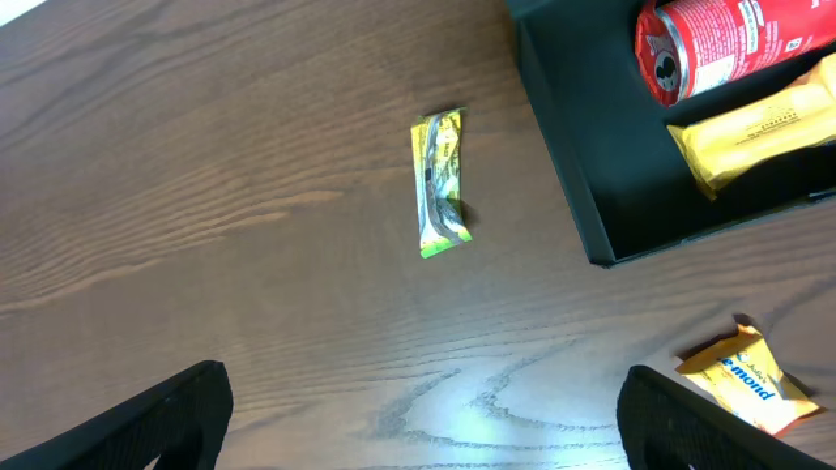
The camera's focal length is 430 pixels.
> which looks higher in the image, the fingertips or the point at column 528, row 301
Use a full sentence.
The point at column 528, row 301 is higher in the image.
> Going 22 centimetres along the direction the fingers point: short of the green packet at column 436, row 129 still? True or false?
true
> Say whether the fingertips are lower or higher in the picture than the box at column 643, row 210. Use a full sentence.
The fingertips are lower in the picture.
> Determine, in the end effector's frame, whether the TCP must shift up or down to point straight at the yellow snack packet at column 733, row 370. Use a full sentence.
For pointing at the yellow snack packet at column 733, row 370, the required vertical shift in gripper coordinates is down.
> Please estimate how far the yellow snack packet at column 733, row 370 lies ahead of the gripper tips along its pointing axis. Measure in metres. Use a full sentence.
The forward offset of the yellow snack packet at column 733, row 370 from the gripper's fingertips along the approach axis is 0.154 metres.
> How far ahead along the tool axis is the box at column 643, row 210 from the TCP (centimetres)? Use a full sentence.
To be level with the box at column 643, row 210, the gripper must still advance 23.9 centimetres.
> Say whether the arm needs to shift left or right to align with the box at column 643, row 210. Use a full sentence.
To grasp the box at column 643, row 210, the jaws have to slide right.
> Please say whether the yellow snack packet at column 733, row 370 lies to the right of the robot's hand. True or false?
true
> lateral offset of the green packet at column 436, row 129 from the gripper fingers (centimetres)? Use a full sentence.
For the fingers to line up with the green packet at column 436, row 129, the hand should shift 1.3 centimetres right.
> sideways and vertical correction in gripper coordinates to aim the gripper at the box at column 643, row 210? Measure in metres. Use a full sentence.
Aligning the claw with the box at column 643, row 210 in the gripper's frame takes 0.176 metres right and 0.058 metres down.
